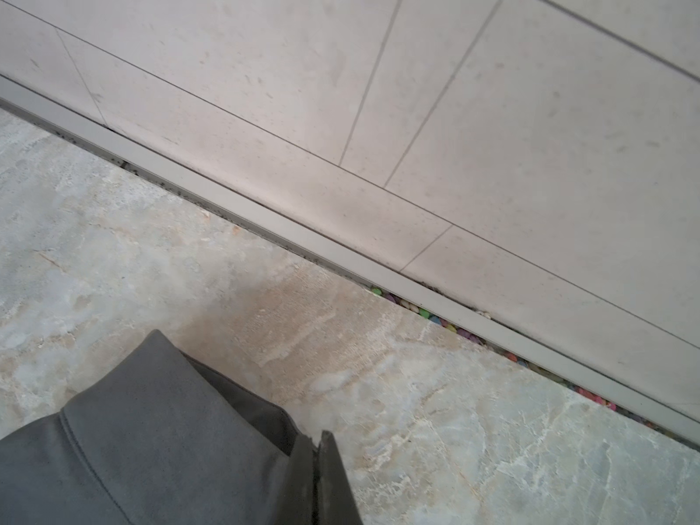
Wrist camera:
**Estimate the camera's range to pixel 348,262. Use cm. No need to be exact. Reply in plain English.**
In this image, the depth of pixel 348,262 is roughly 28 centimetres.

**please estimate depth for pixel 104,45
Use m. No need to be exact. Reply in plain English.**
The depth of pixel 104,45 is 0.19 metres.

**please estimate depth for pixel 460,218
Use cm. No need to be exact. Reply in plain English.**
Pixel 460,218 appears at a camera distance of 22 centimetres.

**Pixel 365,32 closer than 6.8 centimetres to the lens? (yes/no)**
no

